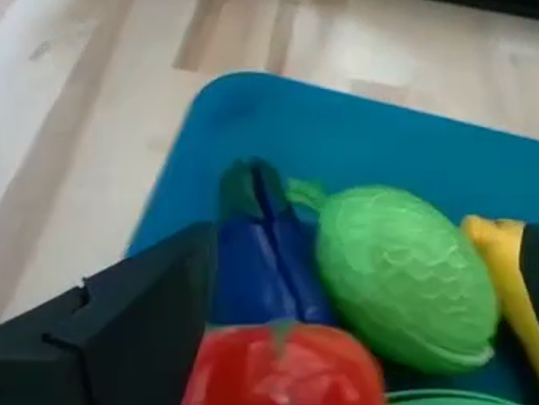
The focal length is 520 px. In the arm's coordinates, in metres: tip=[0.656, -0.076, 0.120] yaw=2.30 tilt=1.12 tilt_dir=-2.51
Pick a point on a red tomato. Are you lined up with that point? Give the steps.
Red tomato: at (281, 375)
Spot straight below the gripper: (336, 327)
Gap right in the image ≈ -0.015 m
Gap up in the image ≈ -0.015 m
Image right, in the arm's axes = (cos(yaw), sin(yaw)) = (cos(2.30), sin(2.30)) = (-0.666, 0.746)
Image up, in the arm's axes = (-sin(yaw), cos(yaw)) = (-0.746, -0.666)
Move = gap right × image right + gap up × image up = -0.015 × (-0.666, 0.746) + (-0.015) × (-0.746, -0.666) = (0.021, -0.001) m
Goal = tip + move = (0.656, -0.076) + (0.021, -0.001) = (0.677, -0.077) m
Length of the move = √(0.021² + (-0.001)²) = 0.021 m
Lined up (within 0.02 m)? 0.021 ≥ 0.02, so no
